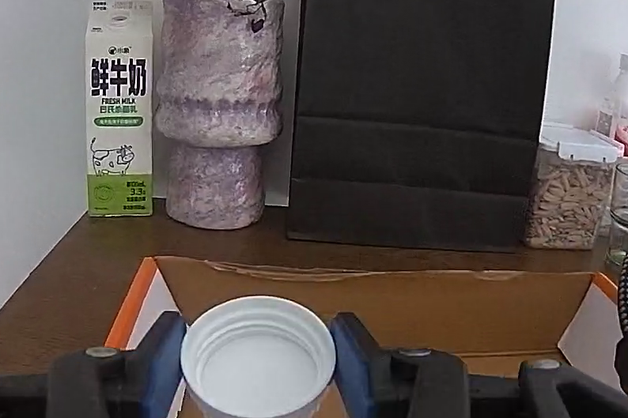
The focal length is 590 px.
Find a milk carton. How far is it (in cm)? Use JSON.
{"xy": [117, 39], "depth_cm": 59.3}
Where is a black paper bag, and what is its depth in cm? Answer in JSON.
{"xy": [425, 32], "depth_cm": 56.1}
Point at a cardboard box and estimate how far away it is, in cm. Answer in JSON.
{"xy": [495, 321], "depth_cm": 40.4}
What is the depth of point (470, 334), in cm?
40.8
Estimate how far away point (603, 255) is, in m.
0.604
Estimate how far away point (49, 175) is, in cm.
74.5
